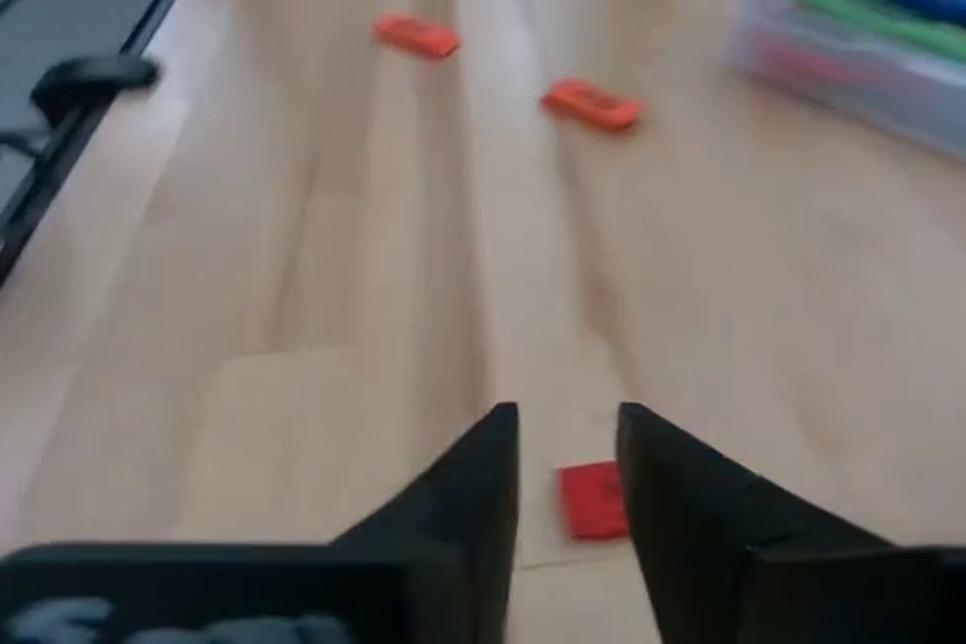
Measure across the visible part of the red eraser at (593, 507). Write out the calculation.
True span ≈ 2.0 cm
Edge pixels: (586, 466), (599, 538)
Apparent span = sqrt((599 - 586)^2 + (538 - 466)^2) = 73 px
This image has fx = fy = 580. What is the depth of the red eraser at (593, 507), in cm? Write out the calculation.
Depth = focal length * true span / apparent span = 580 * 2.0 / 73 = 15.9 cm
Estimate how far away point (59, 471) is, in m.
0.172
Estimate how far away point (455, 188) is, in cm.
25.0
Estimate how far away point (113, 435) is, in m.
0.179
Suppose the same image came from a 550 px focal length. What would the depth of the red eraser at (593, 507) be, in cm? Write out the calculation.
Depth = focal length * true span / apparent span = 550 * 2.0 / 73 = 15.1 cm
